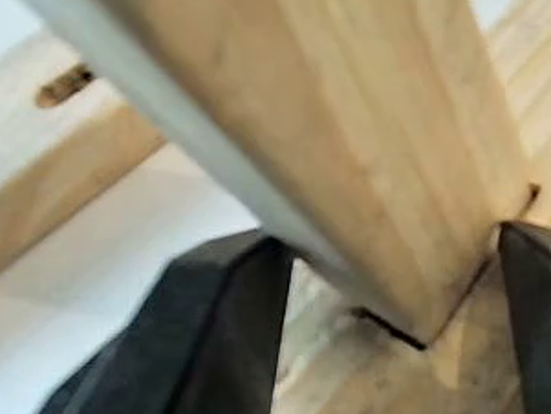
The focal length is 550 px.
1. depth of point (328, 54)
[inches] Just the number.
2.6
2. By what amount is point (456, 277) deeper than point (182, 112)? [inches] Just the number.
1.1
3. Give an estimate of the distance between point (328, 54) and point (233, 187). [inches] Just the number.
0.8
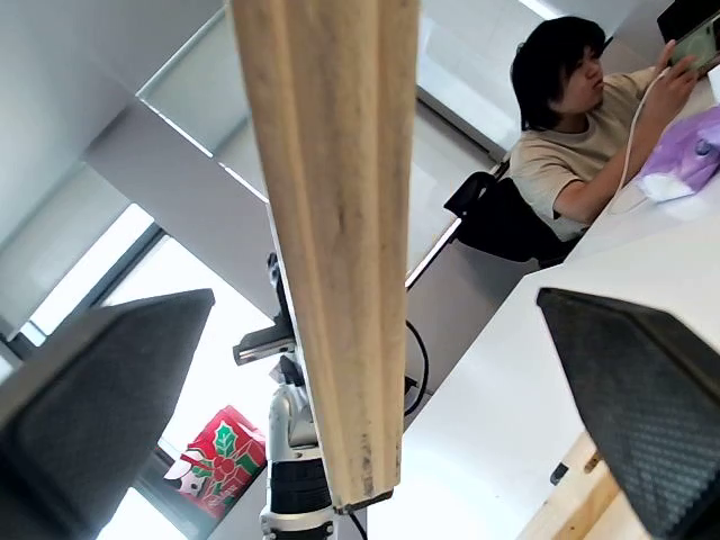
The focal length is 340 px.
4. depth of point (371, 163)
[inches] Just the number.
3.1
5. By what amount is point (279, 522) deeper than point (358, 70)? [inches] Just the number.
10.2
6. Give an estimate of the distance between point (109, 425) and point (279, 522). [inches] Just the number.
13.0
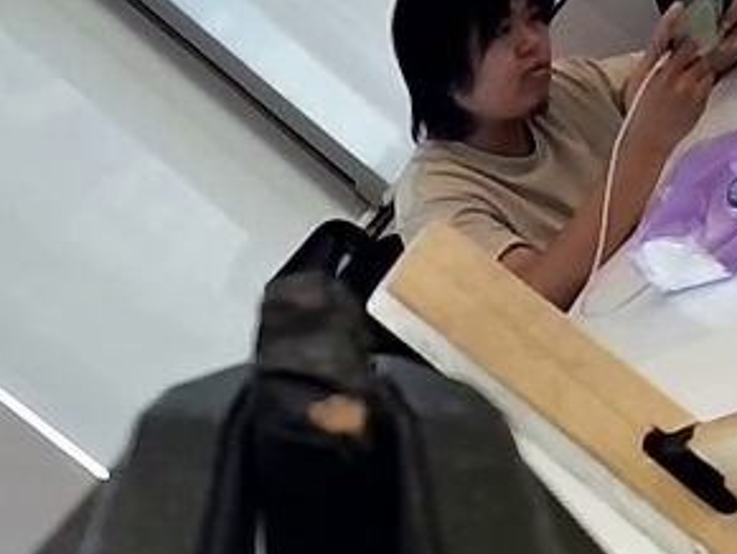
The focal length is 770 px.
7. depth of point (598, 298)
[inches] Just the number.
34.6
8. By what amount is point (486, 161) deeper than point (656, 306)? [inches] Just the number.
17.6
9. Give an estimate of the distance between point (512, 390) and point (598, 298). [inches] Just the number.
26.7
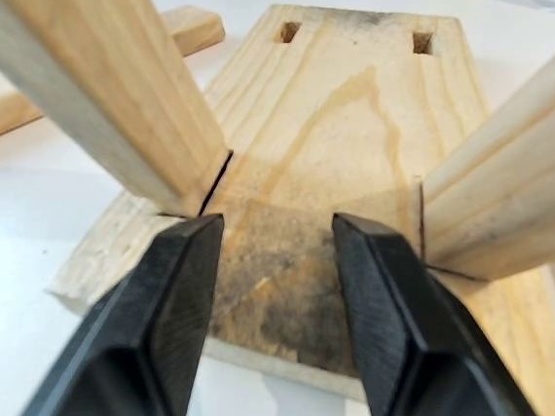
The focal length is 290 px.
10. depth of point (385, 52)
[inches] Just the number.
7.1
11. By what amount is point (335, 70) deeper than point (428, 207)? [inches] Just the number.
2.5
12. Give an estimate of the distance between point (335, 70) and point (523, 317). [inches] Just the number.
5.6
